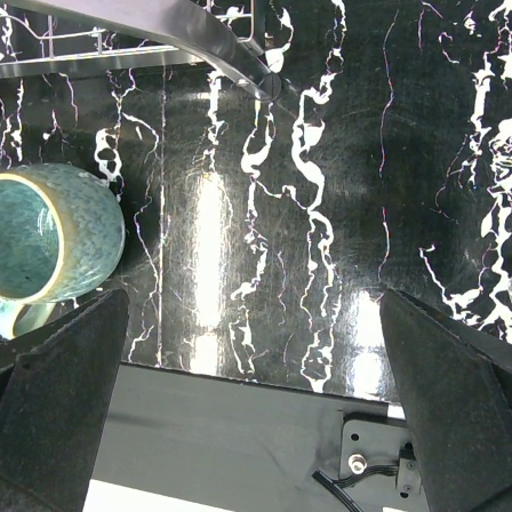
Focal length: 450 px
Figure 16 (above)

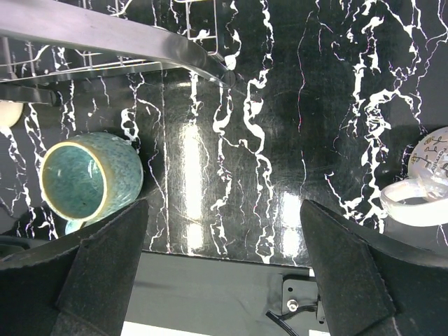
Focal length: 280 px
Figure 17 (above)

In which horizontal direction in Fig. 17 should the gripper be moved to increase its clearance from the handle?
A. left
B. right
A. left
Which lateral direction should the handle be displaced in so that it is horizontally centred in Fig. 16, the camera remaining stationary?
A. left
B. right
B. right
